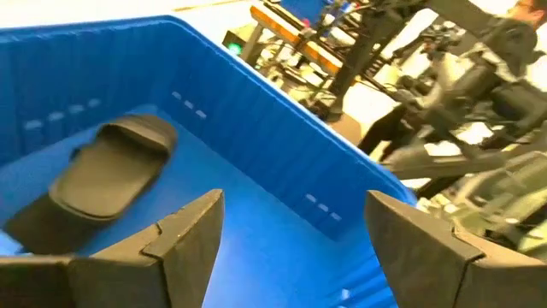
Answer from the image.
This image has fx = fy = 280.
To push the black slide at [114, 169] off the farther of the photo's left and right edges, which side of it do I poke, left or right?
left
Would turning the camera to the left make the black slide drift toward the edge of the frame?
no
